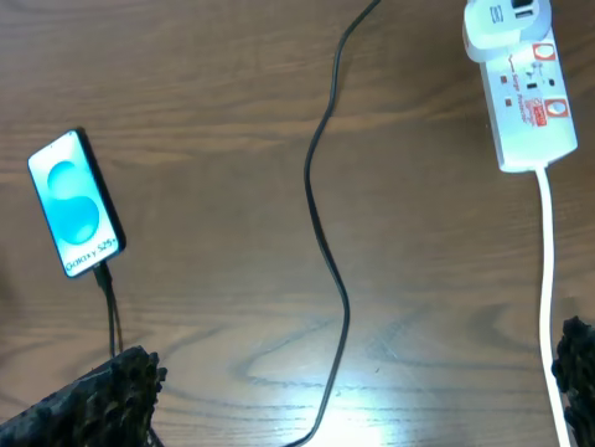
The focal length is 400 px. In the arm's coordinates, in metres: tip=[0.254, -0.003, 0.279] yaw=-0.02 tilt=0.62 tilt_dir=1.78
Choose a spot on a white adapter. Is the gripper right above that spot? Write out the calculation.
White adapter: at (508, 35)
Where the gripper would land: (392, 312)
Error right in the picture ≈ 0.103 m
Error up in the picture ≈ 0.229 m
Picture right, in the arm's axes = (cos(yaw), sin(yaw)) = (cos(-0.02), sin(-0.02)) = (1.000, -0.020)
Picture up, in the arm's axes = (-sin(yaw), cos(yaw)) = (0.020, 1.000)
Move = error right · picture right + error up · picture up = 0.103 · (1.000, -0.020) + 0.229 · (0.020, 1.000) = (0.108, 0.227) m
Target = tip + move = (0.254, -0.003) + (0.108, 0.227) = (0.362, 0.224) m
Distance to move = √(0.108² + 0.227²) = 0.251 m
Lined up (within 0.02 m)? 0.251 ≥ 0.02, so no
